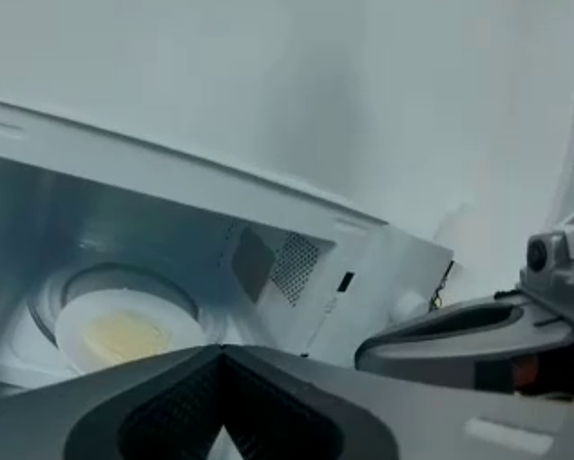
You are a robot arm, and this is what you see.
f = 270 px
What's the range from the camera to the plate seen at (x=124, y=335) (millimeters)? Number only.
223
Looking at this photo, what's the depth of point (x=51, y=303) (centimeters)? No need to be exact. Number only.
22
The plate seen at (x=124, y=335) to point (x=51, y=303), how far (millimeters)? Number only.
98
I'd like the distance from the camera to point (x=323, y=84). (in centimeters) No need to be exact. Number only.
57
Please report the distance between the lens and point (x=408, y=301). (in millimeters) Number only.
265
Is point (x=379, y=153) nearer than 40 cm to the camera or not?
no
